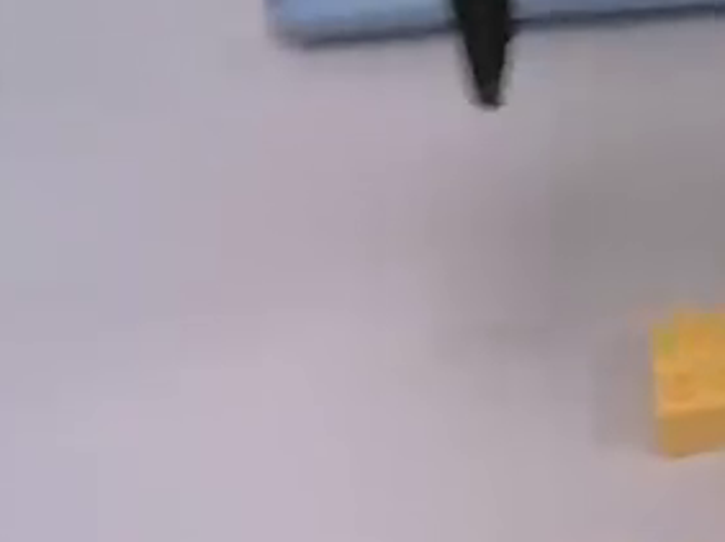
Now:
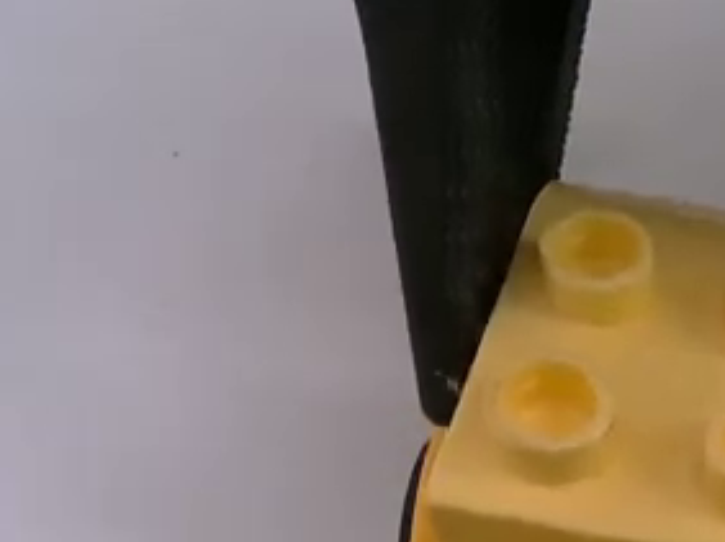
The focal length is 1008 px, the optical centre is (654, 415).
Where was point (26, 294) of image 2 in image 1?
[325, 513]
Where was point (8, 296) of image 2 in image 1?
[315, 515]
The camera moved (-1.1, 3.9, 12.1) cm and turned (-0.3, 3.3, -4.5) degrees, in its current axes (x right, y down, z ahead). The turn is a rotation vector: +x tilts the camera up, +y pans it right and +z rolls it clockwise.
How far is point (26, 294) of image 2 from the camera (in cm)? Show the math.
In image 1: (325, 513)
Lens distortion: too large to triangulate
Depth ~ 16.3 cm
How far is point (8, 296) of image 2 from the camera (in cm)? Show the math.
In image 1: (315, 515)
Lens distortion: too large to triangulate
Depth ~ 16.3 cm
